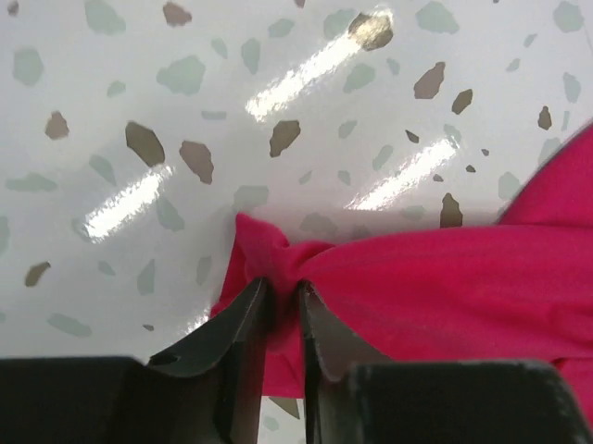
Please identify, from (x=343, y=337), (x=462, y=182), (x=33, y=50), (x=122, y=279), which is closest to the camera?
(x=343, y=337)

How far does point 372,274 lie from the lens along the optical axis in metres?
0.17

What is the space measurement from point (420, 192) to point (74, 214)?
164 millimetres

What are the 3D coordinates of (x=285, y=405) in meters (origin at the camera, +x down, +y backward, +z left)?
(0.102, -0.202, 0.009)

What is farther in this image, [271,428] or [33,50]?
[271,428]

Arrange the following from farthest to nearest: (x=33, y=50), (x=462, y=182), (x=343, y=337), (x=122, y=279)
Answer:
(x=462, y=182) > (x=122, y=279) > (x=33, y=50) > (x=343, y=337)

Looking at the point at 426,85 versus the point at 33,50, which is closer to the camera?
the point at 33,50

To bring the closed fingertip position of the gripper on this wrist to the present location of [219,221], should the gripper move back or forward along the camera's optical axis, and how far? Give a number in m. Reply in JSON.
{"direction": "forward", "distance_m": 0.021}

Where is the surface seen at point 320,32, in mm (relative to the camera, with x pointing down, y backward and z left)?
(-85, -158, -8)

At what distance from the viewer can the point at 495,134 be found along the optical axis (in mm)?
188

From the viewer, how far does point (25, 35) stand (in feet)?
0.45

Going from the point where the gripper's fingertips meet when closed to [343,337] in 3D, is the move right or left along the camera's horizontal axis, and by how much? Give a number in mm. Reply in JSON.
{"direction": "right", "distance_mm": 18}

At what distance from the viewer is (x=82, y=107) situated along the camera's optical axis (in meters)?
0.15

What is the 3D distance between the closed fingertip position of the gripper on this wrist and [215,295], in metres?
0.05

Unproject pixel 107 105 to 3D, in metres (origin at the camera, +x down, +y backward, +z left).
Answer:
(-0.049, -0.148, 0.080)

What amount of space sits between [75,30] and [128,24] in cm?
2.0

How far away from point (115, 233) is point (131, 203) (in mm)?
16

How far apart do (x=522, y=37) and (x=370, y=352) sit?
7.30 inches

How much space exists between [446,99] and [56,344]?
22.1cm

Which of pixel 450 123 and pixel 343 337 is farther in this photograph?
pixel 450 123

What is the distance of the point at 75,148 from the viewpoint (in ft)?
0.49

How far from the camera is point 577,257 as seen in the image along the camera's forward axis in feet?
0.65

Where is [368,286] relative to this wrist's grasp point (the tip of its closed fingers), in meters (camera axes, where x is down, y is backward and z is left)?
(0.005, -0.027, -0.040)

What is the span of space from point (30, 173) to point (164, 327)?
89 millimetres

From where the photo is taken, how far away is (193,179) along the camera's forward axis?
16.2 cm

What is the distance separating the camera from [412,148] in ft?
0.59

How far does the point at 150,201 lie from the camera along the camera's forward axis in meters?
0.16
